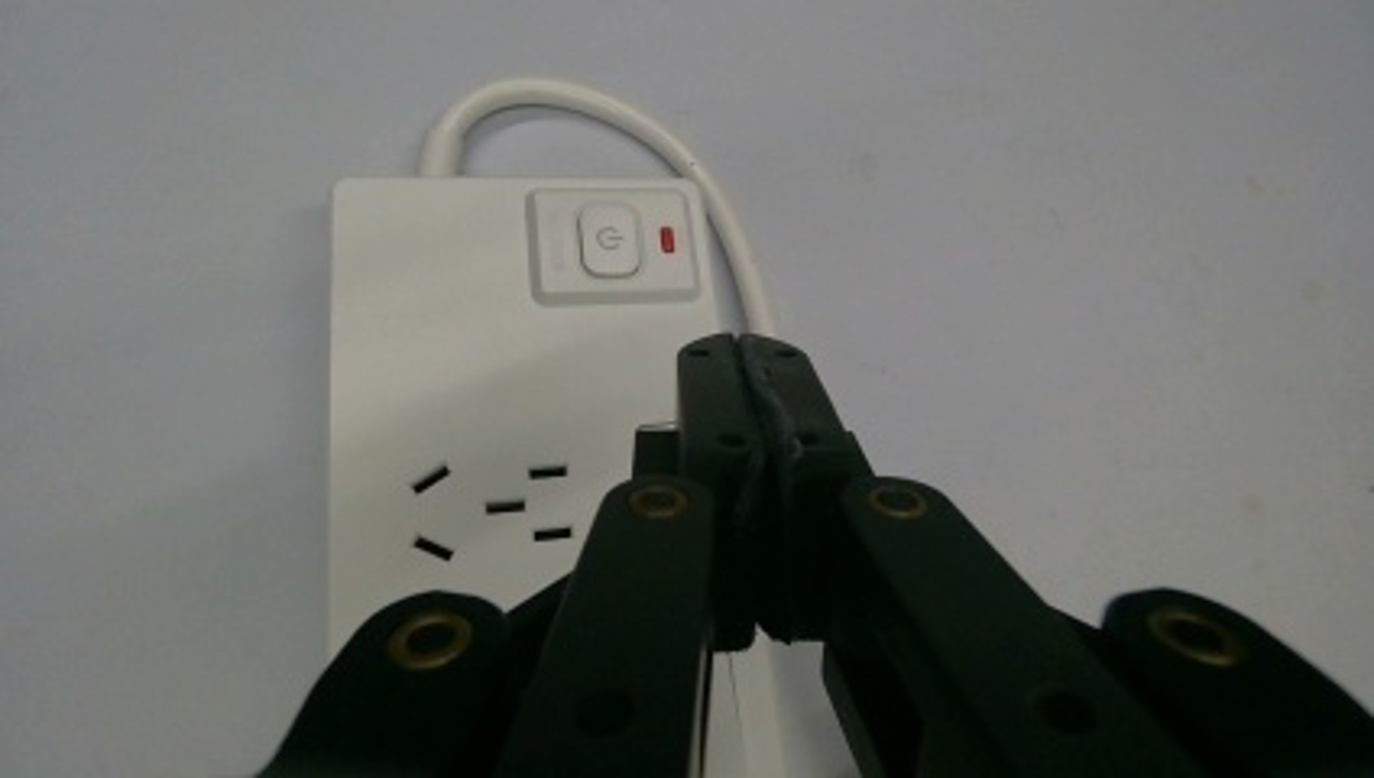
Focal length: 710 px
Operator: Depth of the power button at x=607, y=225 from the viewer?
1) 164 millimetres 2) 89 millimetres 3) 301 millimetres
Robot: 1
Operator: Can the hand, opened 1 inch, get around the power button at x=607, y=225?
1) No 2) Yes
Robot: 2
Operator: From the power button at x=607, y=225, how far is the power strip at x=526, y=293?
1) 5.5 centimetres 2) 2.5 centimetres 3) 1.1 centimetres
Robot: 2
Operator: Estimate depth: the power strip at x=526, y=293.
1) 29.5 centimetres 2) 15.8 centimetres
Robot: 2
